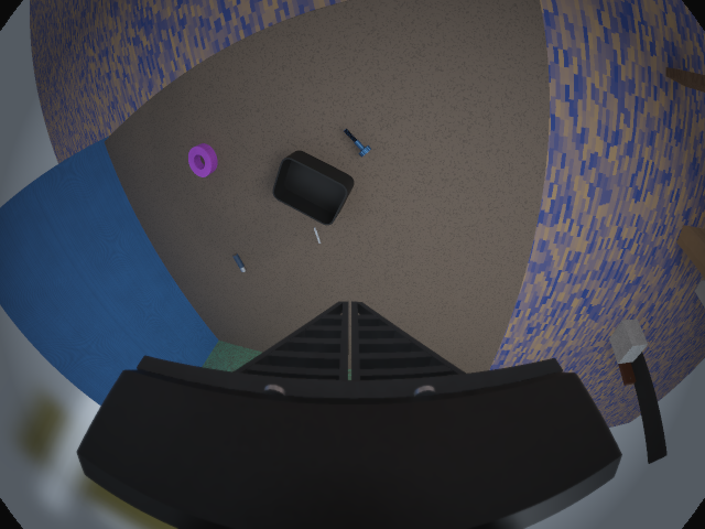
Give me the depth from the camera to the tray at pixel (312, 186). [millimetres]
~423 millimetres
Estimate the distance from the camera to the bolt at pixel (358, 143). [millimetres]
~347 millimetres
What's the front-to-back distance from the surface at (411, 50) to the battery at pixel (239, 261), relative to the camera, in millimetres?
~338 millimetres
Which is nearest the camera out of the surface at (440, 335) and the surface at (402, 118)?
the surface at (402, 118)
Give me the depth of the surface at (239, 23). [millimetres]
~789 millimetres
